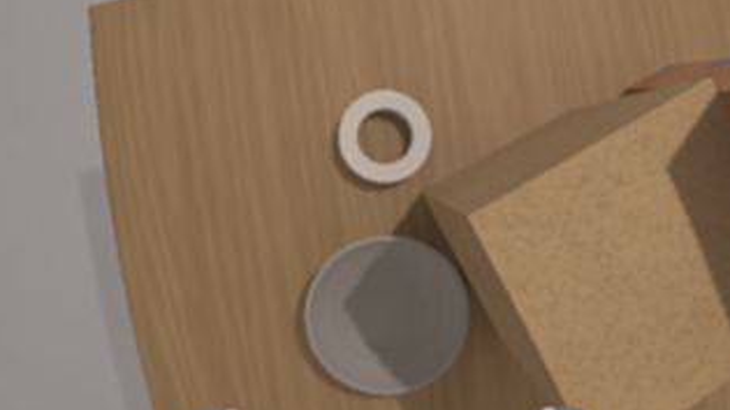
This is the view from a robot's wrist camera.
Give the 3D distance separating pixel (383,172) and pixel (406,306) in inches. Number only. 3.2
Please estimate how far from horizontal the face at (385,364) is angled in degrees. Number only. 44
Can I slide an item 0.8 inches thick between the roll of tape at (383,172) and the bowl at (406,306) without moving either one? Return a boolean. True
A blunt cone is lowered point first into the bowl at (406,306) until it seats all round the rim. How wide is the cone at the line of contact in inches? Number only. 3.5
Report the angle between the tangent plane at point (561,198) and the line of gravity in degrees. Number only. 90
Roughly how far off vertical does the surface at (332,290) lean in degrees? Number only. 44
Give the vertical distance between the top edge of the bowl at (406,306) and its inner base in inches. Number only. 0.9
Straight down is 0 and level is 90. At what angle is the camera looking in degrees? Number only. 4
